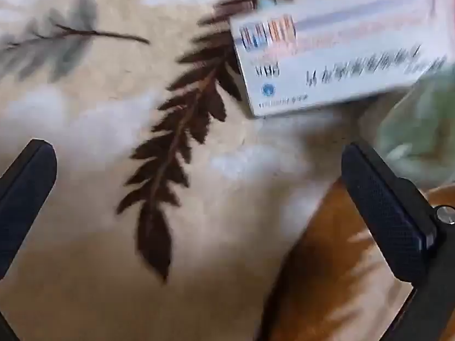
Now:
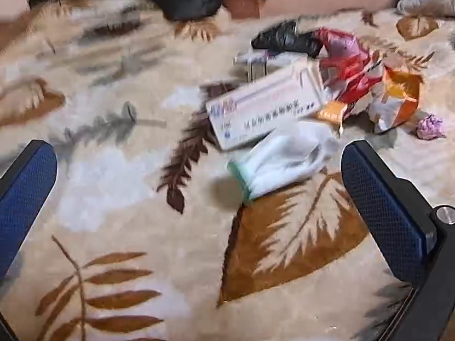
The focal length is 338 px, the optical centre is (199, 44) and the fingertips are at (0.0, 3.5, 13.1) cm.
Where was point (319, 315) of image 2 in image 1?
out of view
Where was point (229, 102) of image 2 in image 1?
[281, 23]
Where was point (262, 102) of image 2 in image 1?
[349, 36]
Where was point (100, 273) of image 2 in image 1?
out of view
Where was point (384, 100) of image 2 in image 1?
out of view
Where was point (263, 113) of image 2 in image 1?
[349, 58]
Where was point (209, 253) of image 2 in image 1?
out of view
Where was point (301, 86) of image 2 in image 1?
[431, 20]
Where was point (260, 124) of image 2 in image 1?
[339, 80]
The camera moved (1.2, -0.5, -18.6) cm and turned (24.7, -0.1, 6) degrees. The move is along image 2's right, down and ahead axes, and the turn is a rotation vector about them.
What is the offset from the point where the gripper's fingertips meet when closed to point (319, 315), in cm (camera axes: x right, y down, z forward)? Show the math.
Same point in image 1: out of view, so can't triangulate
Depth ≈ 15.1 cm
Right of the camera ≈ 7.5 cm
Down from the camera ≈ 17.0 cm
Offset = (right, down, depth) − fingertips = (7.5, 17.0, 15.1) − (0.0, 3.5, 13.1) = (7.5, 13.5, 2.0) cm
Would the fingertips close on that exact spot? no
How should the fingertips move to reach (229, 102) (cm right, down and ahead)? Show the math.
Same point in image 1: (281, 23)
Lens distortion: small
Without the rotation = (281, 23) rotated by (-24.7, 0.1, -6) degrees = (292, 165)
Parallax in x = 292 − 229 = 63 px
Pixels from centre = 292 − 199 = 93 px
Depth = (focal length × move right − pixels from centre × move ahead) / parallax = (338 × 1.2 − 93 × (-18.6)) / 63 = (405.6 − (-1729.8)) / 63 = 2135.4 / 63 = 33.9 cm
Right of the camera = (x − centre x) × depth / focal length = (229 − 199) × 33.9 / 338 = 3.0 cm
Down from the camera = (y − centre y) × depth / focal length = (102 − 44) × 33.9 / 338 = 5.8 cm
Offset = (right, down, depth) − fingertips = (3.0, 5.8, 33.9) − (0.0, 3.5, 13.1) = (3.0, 2.3, 20.8) cm
Would the fingertips close on that exact spot? no
